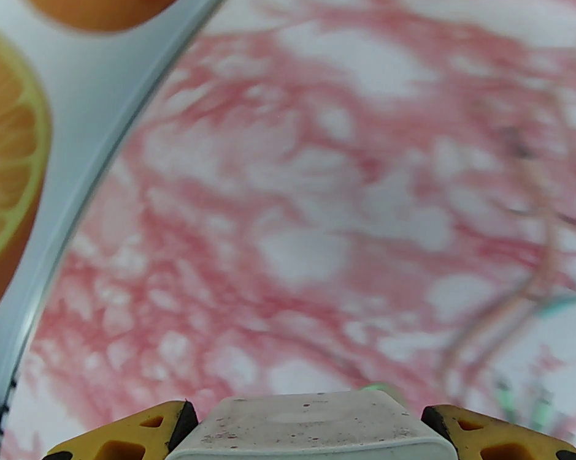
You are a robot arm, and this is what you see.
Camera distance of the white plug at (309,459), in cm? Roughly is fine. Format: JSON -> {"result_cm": 6}
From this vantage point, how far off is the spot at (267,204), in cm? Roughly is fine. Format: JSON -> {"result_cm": 25}
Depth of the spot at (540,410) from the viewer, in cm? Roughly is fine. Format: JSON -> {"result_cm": 20}
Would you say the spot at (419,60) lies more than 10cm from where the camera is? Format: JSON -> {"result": true}
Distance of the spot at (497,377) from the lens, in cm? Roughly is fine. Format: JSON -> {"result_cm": 21}
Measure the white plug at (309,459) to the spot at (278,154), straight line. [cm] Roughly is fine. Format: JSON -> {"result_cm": 21}
